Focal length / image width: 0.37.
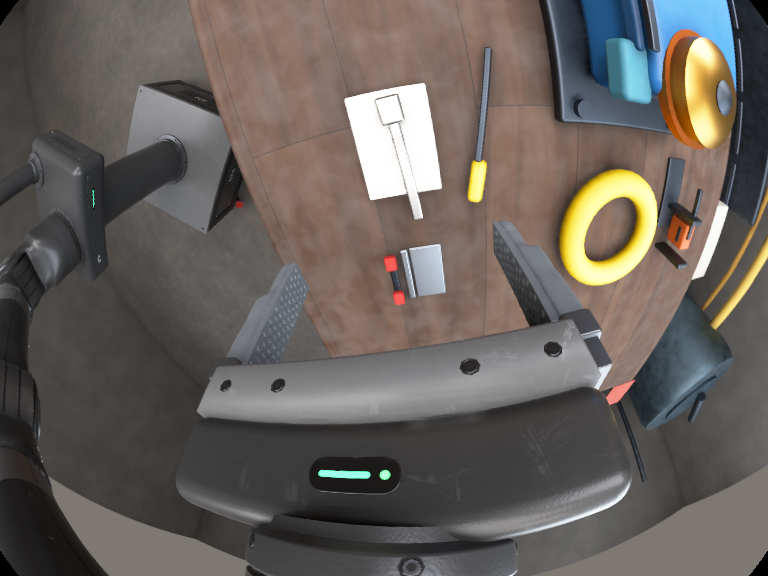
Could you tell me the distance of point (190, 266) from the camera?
141.2 cm

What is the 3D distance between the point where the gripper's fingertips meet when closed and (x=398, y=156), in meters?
0.193

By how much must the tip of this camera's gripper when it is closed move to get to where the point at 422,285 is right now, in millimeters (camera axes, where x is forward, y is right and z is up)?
(269, 53, -14)

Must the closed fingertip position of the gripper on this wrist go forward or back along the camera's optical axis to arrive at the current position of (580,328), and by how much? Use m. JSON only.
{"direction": "back", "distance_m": 0.083}

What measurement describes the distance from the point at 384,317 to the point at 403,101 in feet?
1.094

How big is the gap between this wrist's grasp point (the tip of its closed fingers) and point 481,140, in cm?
21.7

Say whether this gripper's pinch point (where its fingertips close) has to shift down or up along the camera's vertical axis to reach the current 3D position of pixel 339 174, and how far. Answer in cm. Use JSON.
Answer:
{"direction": "up", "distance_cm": 12.2}

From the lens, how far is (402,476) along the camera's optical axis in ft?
0.144

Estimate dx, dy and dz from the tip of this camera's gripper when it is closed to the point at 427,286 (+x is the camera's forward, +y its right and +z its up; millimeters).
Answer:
(270, 61, -15)

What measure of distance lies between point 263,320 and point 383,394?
8.1 centimetres

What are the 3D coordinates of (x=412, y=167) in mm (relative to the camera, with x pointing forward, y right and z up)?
(307, 33, 141)

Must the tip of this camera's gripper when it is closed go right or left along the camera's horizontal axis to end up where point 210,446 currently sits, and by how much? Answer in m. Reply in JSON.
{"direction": "left", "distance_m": 0.051}

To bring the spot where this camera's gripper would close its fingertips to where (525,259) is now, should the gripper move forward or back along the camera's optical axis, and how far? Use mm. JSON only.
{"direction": "back", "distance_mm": 49}

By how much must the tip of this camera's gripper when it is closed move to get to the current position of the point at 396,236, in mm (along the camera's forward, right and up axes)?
(223, 12, 52)

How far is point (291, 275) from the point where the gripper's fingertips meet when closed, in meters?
0.058

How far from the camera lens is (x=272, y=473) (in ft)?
0.159

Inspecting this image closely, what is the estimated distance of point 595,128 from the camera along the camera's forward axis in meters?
0.251

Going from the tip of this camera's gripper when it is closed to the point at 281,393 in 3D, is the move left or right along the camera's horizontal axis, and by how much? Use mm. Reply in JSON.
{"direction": "left", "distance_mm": 33}

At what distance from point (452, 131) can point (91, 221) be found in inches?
28.74

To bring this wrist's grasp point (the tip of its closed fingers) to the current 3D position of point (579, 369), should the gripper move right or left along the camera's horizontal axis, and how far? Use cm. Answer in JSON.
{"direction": "right", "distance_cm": 3.8}
